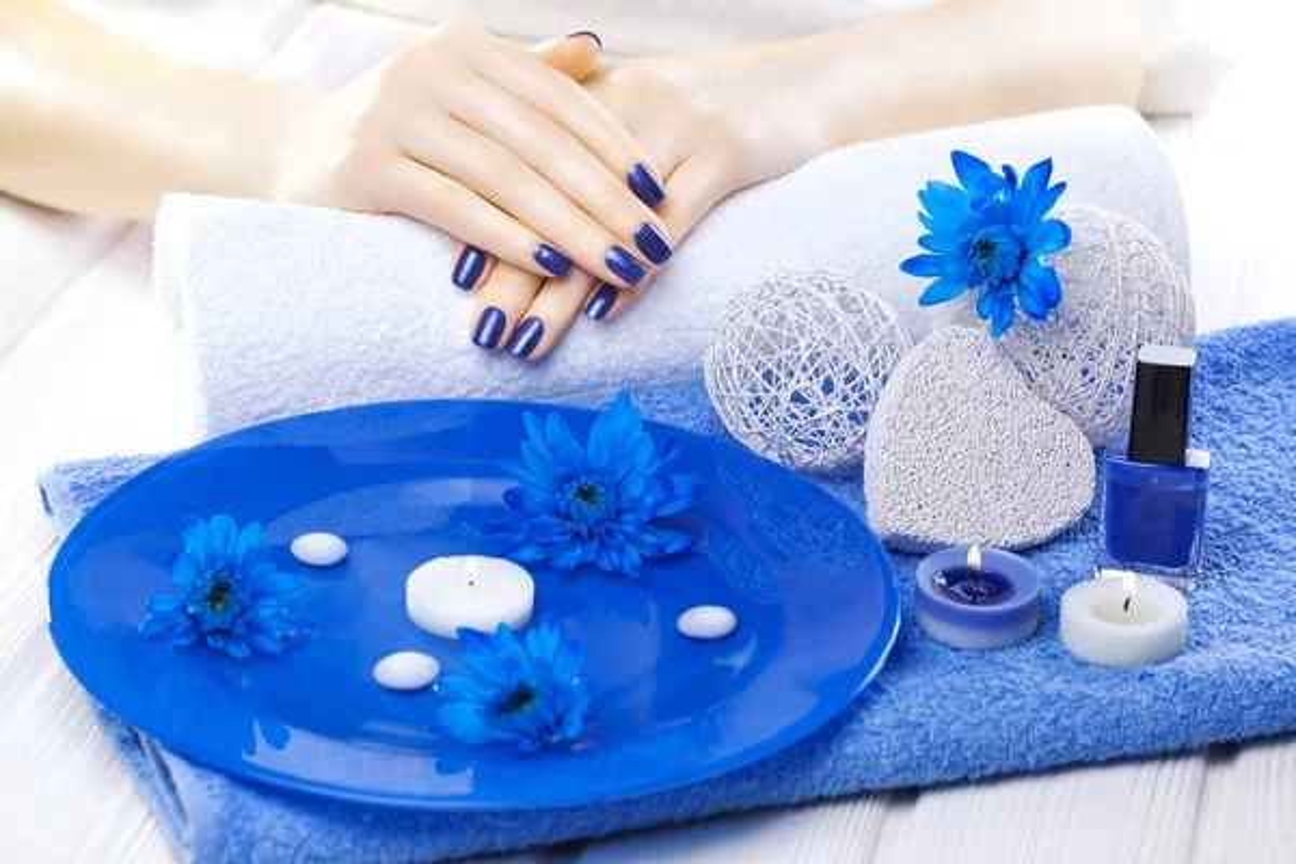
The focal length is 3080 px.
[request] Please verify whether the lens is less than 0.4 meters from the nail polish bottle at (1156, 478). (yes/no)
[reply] no
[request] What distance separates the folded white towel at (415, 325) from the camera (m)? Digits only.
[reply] 1.072
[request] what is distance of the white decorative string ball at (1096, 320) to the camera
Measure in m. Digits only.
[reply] 1.019
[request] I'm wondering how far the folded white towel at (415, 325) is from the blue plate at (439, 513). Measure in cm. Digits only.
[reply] 9.2
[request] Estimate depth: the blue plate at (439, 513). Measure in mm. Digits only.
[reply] 1007
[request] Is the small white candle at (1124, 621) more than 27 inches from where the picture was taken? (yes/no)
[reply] yes
